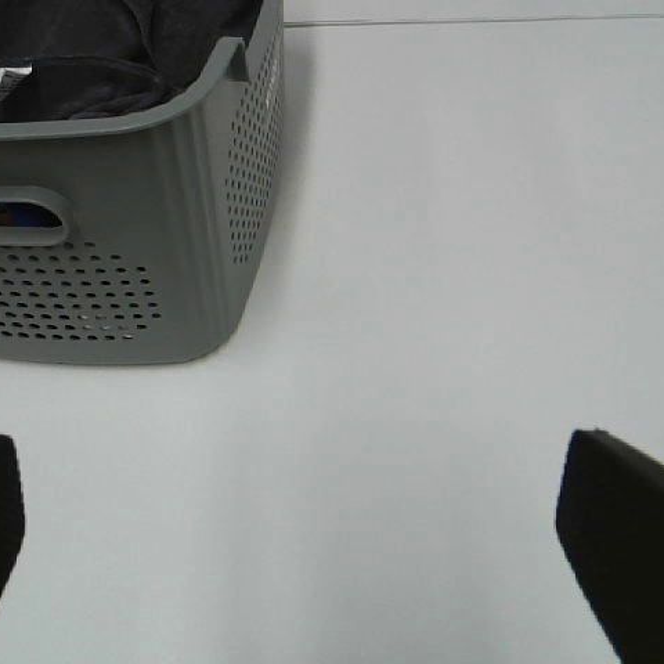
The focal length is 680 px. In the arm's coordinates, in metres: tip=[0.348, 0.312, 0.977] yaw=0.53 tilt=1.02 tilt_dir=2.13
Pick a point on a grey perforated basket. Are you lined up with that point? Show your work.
Grey perforated basket: at (161, 194)
Spot straight below the gripper: below the picture
Offset right in the picture ≈ -0.060 m
Offset up in the picture ≈ 0.178 m
Picture right, in the arm's axes = (cos(yaw), sin(yaw)) = (cos(0.53), sin(0.53)) = (0.863, 0.506)
Picture up, in the arm's axes = (-sin(yaw), cos(yaw)) = (-0.506, 0.863)
Move = offset right × picture right + offset up × picture up = -0.060 × (0.863, 0.506) + 0.178 × (-0.506, 0.863) = (-0.142, 0.123) m
New position = tip + move = (0.348, 0.312) + (-0.142, 0.123) = (0.206, 0.435) m
Length of the move = √((-0.142)² + 0.123²) = 0.188 m
Lined up (within 0.02 m)? 0.188 ≥ 0.02, so no
